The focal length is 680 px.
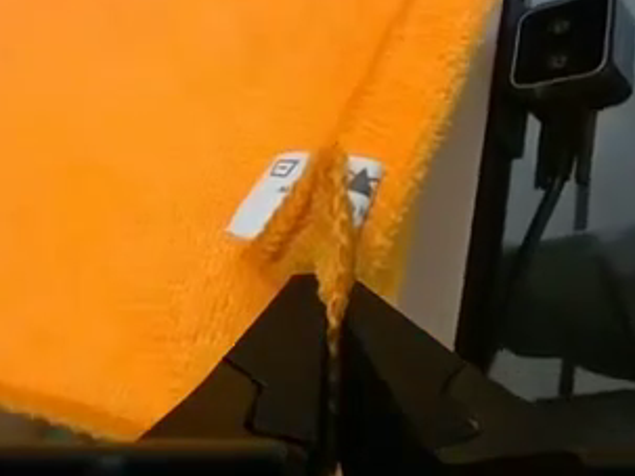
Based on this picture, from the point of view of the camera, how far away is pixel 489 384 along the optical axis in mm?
72

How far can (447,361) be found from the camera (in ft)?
0.25

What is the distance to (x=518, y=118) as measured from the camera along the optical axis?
336 millimetres

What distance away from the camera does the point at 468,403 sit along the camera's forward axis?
67 mm

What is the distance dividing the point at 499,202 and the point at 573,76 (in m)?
0.07

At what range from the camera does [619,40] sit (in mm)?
300

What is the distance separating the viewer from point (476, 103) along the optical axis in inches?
12.58

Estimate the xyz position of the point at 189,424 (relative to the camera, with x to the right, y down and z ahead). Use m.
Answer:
(-0.012, 0.017, 0.062)

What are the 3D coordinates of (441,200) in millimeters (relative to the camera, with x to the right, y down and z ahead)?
(53, -17, 298)

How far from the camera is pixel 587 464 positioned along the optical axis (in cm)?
3.8

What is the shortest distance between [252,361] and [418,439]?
2.1 centimetres

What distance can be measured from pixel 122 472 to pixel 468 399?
4.2 cm

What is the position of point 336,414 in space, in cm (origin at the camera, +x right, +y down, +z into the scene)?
(0.2, 2.3, 9.2)

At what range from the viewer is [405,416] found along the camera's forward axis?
0.216ft

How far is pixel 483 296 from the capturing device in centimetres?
31.2
